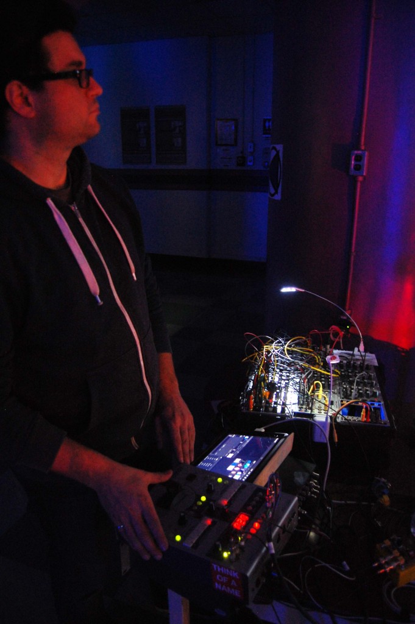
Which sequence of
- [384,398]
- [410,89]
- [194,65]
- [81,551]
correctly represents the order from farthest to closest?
[194,65]
[410,89]
[384,398]
[81,551]

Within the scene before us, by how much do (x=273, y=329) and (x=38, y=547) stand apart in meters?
1.81

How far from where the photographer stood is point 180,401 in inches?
47.4

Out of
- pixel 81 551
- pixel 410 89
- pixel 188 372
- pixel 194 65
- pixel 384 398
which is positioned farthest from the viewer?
pixel 194 65

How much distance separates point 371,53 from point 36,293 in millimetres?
2013

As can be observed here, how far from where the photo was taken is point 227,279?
228 inches

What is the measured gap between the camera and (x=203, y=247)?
629 cm

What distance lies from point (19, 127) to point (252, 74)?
17.2 feet

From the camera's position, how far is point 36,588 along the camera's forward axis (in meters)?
1.65

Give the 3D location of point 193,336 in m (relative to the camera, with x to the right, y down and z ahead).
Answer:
(-0.13, 0.22, 3.99)

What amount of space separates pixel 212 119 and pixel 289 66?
3.71 m

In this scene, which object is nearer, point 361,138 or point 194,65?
point 361,138

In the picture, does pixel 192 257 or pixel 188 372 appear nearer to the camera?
pixel 188 372

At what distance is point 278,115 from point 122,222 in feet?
5.47

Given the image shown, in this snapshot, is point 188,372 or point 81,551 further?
point 188,372

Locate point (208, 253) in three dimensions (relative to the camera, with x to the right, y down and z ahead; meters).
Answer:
(0.02, -0.86, 6.35)

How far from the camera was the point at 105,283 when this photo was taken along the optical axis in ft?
3.26

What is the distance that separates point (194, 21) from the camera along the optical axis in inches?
187

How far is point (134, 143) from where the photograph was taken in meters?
6.24

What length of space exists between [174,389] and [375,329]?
164cm

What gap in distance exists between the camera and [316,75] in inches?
86.0

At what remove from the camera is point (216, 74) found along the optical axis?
553cm

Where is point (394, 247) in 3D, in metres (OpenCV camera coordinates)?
(0.99, -0.34, 2.29)
